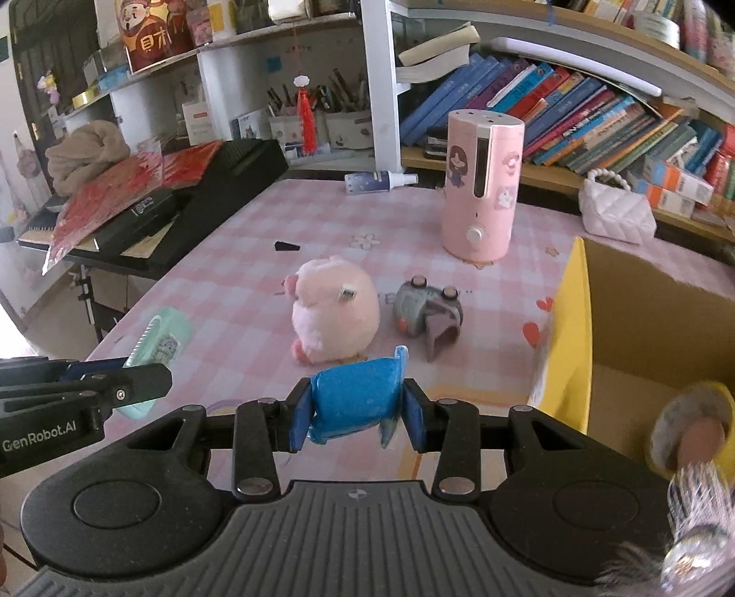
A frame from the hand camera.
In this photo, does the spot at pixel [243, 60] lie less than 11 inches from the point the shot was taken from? Nope.
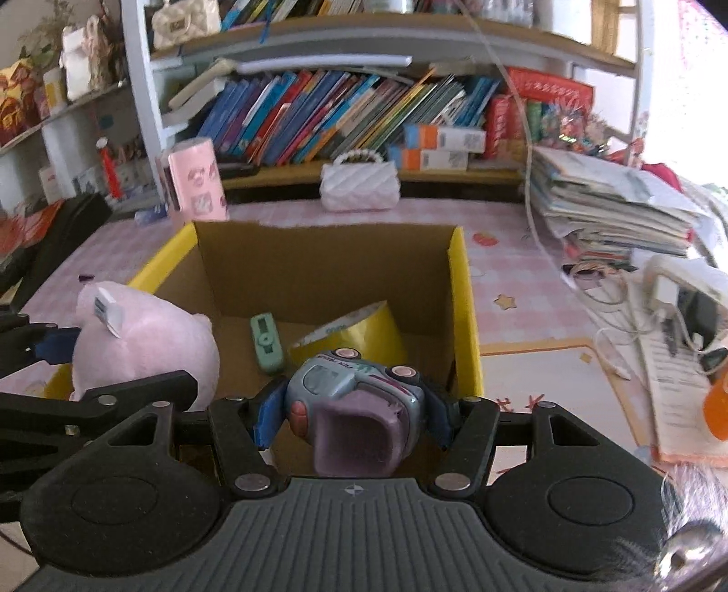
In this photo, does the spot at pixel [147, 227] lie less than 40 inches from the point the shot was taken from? Yep.
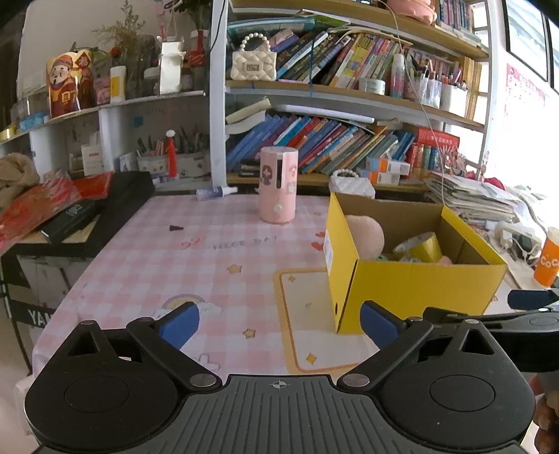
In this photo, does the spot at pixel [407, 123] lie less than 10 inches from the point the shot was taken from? Nope.
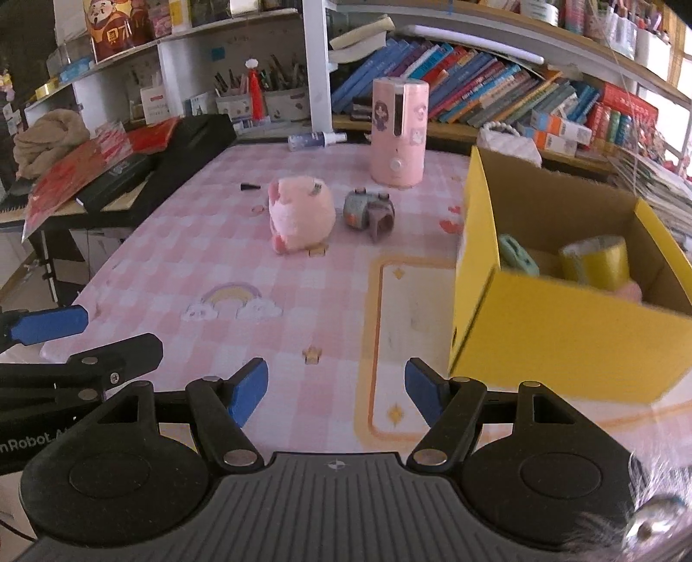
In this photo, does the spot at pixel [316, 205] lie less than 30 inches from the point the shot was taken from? Yep.
